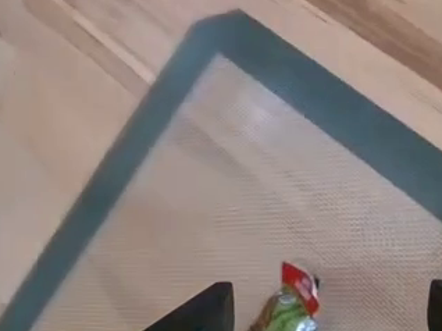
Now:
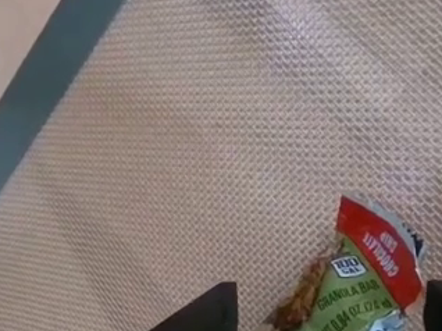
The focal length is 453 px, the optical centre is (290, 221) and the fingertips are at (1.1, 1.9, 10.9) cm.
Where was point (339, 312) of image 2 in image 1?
[281, 320]
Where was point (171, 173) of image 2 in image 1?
[182, 258]
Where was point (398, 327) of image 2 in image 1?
[312, 325]
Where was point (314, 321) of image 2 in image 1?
[269, 329]
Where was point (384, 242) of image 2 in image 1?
[304, 283]
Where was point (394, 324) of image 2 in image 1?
[309, 324]
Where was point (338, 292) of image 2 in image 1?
[281, 311]
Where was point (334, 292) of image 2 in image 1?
[279, 312]
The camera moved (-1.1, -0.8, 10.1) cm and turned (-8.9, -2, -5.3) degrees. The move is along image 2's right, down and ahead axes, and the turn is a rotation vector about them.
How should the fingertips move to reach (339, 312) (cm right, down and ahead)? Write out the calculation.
Match in image 1: (281, 320)
Lens distortion: small
With the camera's turn undone = (281, 320) rotated by (8.9, 2, 5.3) degrees = (291, 248)
Shift in y = 248 - 312 = -64 px
Pixels from centre = 248 - 221 = 27 px
Depth = (focal length · move down - pixels from centre · move ahead) / shift = (453 · (-0.8) - 27 · 10.1) / (-64) = (-362.4 - 272.7) / (-64) = -635.1 / (-64) = 9.9 cm
Right of the camera = (x - centre x) · depth / focal length = (339 - 290) · 9.9 / 453 = 1.1 cm
Down from the camera = (y - centre y) · depth / focal length = (312 - 221) · 9.9 / 453 = 2.0 cm
Offset = (right, down, depth) - fingertips = (1.1, 2.0, 9.9) - (1.1, 1.9, 10.9) = (0.0, 0.1, -1.0) cm
Between the fingers? yes
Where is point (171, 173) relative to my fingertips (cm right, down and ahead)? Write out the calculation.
Match in image 1: (182, 258)
Lens distortion: small
With the camera's turn undone = (182, 258) rotated by (8.9, 2, 5.3) degrees = (199, 178)
Shift in x = 199 - 171 = 28 px
Pixels from centre = 199 - 290 = -91 px
Depth = (focal length · move right - pixels from centre · move ahead) / shift = (453 · (-1.1) - (-91) · 10.1) / 28 = (-498.3 - (-919.1)) / 28 = 420.8 / 28 = 15.0 cm
Right of the camera = (x - centre x) · depth / focal length = (171 - 290) · 15.0 / 453 = -3.9 cm
Down from the camera = (y - centre y) · depth / focal length = (173 - 221) · 15.0 / 453 = -1.6 cm
Offset = (right, down, depth) - fingertips = (-3.9, -1.6, 15.0) - (1.1, 1.9, 10.9) = (-5.0, -3.5, 4.1) cm
Between the fingers? no
